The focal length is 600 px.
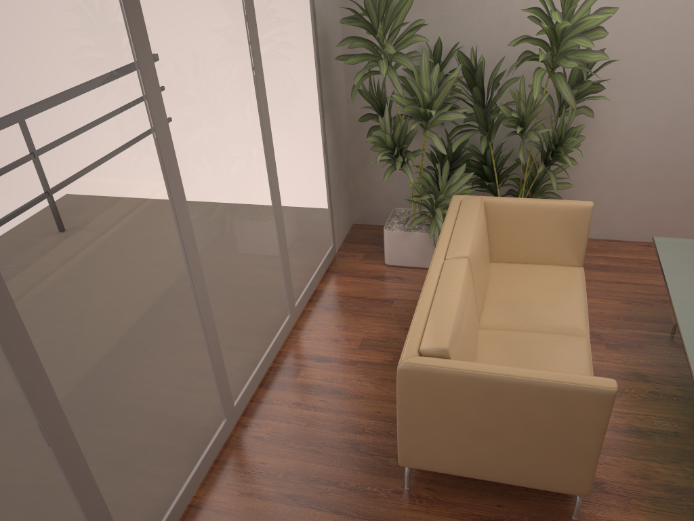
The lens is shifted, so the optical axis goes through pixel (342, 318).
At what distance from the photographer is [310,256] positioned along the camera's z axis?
437cm

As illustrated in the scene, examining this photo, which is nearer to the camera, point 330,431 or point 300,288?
point 330,431

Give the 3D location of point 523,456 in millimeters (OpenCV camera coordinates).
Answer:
(786, 597, 2600)

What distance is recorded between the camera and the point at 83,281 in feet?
6.78

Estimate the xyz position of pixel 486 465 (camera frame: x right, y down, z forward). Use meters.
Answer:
(0.65, 0.66, 2.70)

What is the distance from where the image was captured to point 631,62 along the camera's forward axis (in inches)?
163

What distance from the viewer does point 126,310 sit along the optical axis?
2.32 m

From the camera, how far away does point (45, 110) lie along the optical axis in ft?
6.00

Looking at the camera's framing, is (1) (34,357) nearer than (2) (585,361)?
Yes

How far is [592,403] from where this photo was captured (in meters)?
2.35

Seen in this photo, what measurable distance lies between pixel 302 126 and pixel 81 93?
2.13 meters

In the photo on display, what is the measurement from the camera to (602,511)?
9.10ft

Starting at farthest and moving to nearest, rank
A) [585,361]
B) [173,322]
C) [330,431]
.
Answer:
1. [330,431]
2. [585,361]
3. [173,322]

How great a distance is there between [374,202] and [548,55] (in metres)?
2.03

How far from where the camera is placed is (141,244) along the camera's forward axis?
2374mm

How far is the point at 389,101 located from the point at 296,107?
120 cm

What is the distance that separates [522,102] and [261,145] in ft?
5.27

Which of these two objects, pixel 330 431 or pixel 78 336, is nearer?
pixel 78 336

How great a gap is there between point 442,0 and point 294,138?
61.2 inches

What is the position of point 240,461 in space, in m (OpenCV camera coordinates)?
(-0.54, 0.76, 3.18)

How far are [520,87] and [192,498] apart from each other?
3.02 metres

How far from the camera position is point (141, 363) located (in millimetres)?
2452

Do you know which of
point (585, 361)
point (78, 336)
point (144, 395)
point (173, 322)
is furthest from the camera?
point (585, 361)
